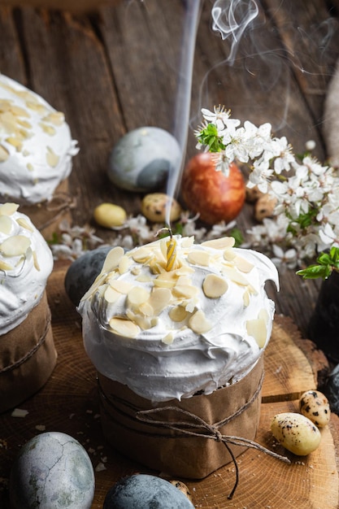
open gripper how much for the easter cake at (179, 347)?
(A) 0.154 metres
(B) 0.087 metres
(B)
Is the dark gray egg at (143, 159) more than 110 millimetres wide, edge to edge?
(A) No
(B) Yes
(A)
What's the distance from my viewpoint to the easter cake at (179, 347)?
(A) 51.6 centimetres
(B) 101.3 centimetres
(A)
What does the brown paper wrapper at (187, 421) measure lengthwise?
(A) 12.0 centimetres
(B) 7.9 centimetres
(B)
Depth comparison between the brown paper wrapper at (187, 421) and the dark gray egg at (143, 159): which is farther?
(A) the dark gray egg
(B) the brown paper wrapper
(A)
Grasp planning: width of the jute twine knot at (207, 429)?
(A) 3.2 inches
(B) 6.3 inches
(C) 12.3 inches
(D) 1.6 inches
(A)
